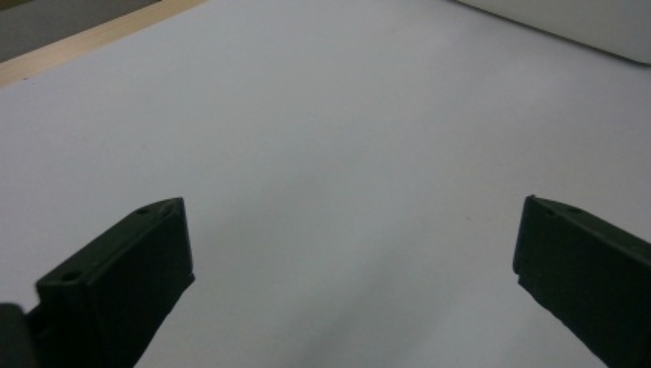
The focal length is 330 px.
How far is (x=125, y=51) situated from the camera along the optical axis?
315mm

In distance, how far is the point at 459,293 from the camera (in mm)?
169

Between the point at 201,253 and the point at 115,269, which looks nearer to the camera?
the point at 115,269

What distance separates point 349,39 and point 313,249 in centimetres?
22.0

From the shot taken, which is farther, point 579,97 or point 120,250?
point 579,97

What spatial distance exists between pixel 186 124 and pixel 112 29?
223 millimetres

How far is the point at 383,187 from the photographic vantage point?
8.33 inches

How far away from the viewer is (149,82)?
0.936ft

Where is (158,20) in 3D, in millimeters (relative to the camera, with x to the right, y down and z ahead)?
(-191, -188, 379)

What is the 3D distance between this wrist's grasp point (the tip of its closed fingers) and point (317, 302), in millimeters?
78

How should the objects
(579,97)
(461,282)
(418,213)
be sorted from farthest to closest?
(579,97)
(418,213)
(461,282)

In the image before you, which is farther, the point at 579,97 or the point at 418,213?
the point at 579,97

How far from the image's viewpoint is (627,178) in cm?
20.6

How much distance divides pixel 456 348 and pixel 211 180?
0.171m

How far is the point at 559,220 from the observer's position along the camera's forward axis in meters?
0.078

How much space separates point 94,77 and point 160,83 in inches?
2.47

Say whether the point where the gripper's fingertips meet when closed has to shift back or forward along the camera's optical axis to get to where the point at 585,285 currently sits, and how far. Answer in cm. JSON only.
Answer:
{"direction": "back", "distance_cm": 4.1}

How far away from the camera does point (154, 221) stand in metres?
0.075

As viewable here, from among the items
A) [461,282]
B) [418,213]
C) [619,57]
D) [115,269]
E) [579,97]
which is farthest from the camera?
[619,57]

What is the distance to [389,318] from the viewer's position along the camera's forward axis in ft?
0.537

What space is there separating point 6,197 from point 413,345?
0.860ft

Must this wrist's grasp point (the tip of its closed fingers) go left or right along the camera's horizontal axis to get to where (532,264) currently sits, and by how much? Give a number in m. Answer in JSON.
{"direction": "right", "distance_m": 0.045}

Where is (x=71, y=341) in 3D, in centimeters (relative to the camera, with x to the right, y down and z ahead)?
(-4.4, 2.7, 5.7)

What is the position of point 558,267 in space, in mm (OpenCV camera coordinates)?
(56, 20, 79)

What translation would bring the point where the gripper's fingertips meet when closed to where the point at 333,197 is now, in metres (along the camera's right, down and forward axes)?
(-0.004, 0.000, 0.095)

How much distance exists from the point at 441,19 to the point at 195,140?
10.46 inches

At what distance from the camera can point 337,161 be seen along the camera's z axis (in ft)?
0.741
